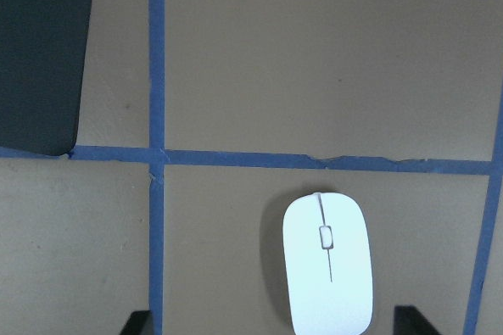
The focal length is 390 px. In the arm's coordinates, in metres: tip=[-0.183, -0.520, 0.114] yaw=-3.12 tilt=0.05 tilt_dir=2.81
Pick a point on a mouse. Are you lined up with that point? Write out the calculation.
Mouse: pixel (328, 269)
Going straight down, the gripper lands at: (251, 234)
Gap right in the picture ≈ 0.049 m
Gap up in the picture ≈ -0.018 m
Picture right, in the arm's axes = (cos(yaw), sin(yaw)) = (cos(-3.12), sin(-3.12)) = (-1.000, -0.022)
Picture up, in the arm's axes = (-sin(yaw), cos(yaw)) = (0.022, -1.000)
Move = gap right × picture right + gap up × picture up = 0.049 × (-1.000, -0.022) + (-0.018) × (0.022, -1.000) = (-0.049, 0.017) m
New position = tip + move = (-0.183, -0.520) + (-0.049, 0.017) = (-0.232, -0.503) m
Length of the move = √((-0.049)² + 0.017²) = 0.052 m
Lined up (within 0.02 m)? 0.052 ≥ 0.02, so no
